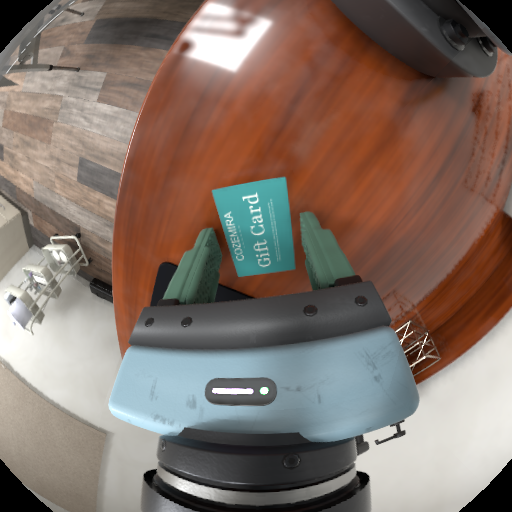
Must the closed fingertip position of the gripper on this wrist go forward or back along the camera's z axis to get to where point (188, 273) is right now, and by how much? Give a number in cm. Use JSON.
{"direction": "back", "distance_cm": 4.8}

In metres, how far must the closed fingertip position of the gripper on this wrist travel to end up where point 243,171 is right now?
0.050

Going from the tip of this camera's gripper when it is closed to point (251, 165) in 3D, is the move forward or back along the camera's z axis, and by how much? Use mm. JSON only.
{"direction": "back", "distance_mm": 27}

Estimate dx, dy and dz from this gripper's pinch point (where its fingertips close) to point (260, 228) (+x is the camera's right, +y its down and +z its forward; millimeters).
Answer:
(2, -5, 1)

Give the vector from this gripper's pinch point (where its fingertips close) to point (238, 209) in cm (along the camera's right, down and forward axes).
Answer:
(-1.5, -1.9, -0.8)

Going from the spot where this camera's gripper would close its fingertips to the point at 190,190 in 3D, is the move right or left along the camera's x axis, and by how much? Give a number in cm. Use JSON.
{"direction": "left", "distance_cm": 5.1}

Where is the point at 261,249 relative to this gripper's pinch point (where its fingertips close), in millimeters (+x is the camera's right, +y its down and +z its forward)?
(3, 11, 13)

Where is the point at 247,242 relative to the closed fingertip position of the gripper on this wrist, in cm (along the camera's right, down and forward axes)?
(-0.9, 0.5, 0.9)

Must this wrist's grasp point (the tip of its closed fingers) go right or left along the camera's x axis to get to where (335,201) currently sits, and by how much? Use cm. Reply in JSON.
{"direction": "right", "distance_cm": 5.9}

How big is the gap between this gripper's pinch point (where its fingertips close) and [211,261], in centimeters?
4.3

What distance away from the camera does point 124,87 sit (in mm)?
622

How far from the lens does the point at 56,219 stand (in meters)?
1.085

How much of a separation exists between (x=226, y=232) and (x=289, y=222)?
0.051 metres

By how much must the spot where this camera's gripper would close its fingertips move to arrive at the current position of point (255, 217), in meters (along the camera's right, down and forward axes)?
(-0.002, -0.013, -0.004)

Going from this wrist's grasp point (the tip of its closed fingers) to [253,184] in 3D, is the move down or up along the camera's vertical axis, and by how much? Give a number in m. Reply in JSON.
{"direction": "up", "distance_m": 0.034}

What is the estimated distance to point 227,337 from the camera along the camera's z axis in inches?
2.27

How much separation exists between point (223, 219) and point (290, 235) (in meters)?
0.055

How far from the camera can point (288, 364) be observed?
46mm

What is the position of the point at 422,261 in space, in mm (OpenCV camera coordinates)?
(197, 7, 174)

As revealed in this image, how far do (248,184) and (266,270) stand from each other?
81mm
